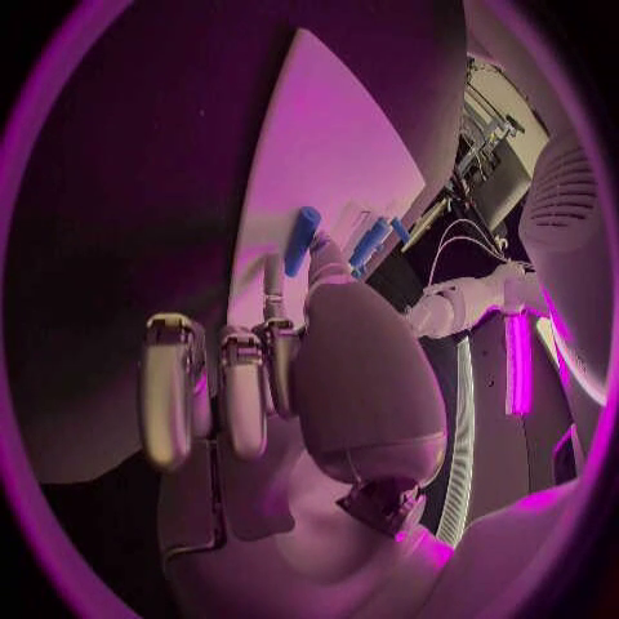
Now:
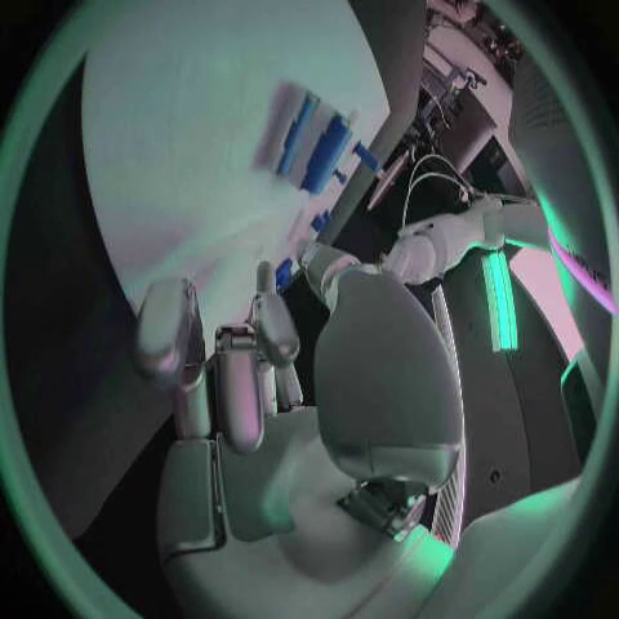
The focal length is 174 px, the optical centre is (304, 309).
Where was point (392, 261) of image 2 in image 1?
[414, 315]
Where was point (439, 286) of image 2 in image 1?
[465, 339]
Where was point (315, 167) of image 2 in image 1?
[359, 252]
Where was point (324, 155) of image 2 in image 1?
[366, 246]
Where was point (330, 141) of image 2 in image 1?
[372, 238]
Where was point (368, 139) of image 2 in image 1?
[403, 211]
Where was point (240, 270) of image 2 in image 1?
[293, 308]
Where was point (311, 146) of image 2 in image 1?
[358, 239]
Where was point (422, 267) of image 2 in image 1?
[440, 324]
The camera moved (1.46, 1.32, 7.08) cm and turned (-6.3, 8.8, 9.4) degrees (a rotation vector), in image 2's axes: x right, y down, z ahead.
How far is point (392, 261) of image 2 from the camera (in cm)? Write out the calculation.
Match in image 1: (414, 315)
Lens distortion: too large to triangulate
Depth ≈ 33.2 cm
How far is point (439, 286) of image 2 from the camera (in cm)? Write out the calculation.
Match in image 1: (465, 339)
Lens distortion: too large to triangulate
Depth ≈ 263.2 cm
